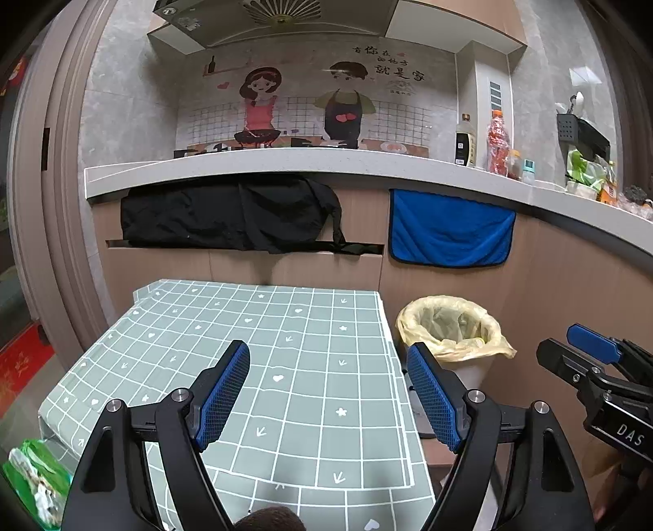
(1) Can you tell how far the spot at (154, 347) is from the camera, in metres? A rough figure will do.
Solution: 0.37
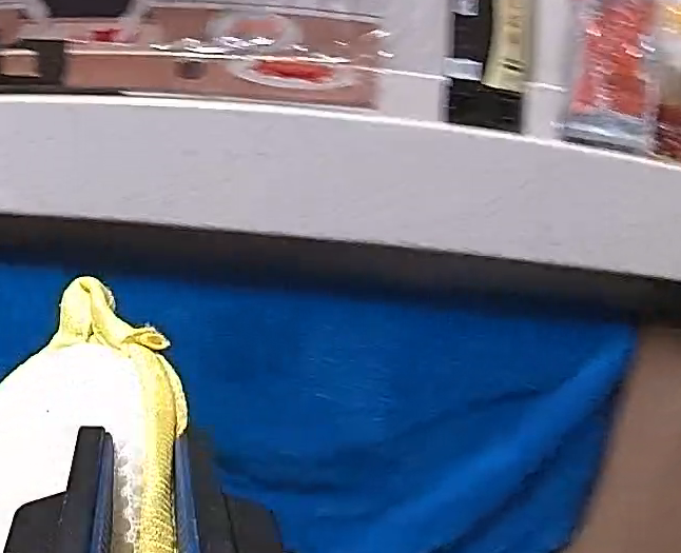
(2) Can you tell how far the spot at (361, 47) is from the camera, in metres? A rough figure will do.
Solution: 0.81
